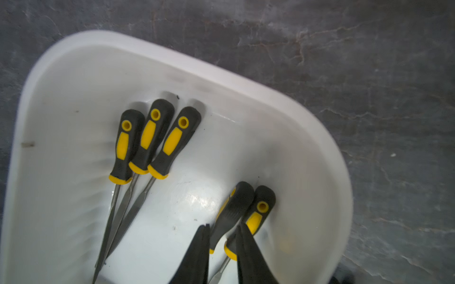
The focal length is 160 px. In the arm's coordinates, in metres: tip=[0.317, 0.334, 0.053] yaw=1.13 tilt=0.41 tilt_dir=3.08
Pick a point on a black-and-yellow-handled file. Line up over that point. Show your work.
Black-and-yellow-handled file: pixel (234, 207)
Where the gripper would land: (229, 211)
Error right in the image ≈ 0.004 m
Error up in the image ≈ 0.003 m
Image right, in the arm's axes = (cos(yaw), sin(yaw)) = (cos(1.13), sin(1.13)) = (0.427, 0.904)
Image up, in the arm's axes = (-sin(yaw), cos(yaw)) = (-0.904, 0.427)
Move = error right × image right + error up × image up = 0.004 × (0.427, 0.904) + 0.003 × (-0.904, 0.427) = (-0.001, 0.005) m
Goal = tip + move = (0.317, 0.334) + (-0.001, 0.005) = (0.316, 0.339) m
Distance to move = √((-0.001)² + 0.005²) = 0.005 m
Lined up before moving (within 0.02 m)? 0.005 < 0.02, so yes
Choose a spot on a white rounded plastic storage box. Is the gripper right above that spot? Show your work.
White rounded plastic storage box: pixel (259, 141)
Where the gripper would land: (229, 211)
Error right in the image ≈ 0.022 m
Error up in the image ≈ 0.049 m
Image right, in the arm's axes = (cos(yaw), sin(yaw)) = (cos(1.13), sin(1.13)) = (0.427, 0.904)
Image up, in the arm's axes = (-sin(yaw), cos(yaw)) = (-0.904, 0.427)
Move = error right × image right + error up × image up = 0.022 × (0.427, 0.904) + 0.049 × (-0.904, 0.427) = (-0.035, 0.041) m
Goal = tip + move = (0.317, 0.334) + (-0.035, 0.041) = (0.282, 0.375) m
Distance to move = √((-0.035)² + 0.041²) = 0.054 m
Lined up (within 0.02 m)? 0.054 ≥ 0.02, so no
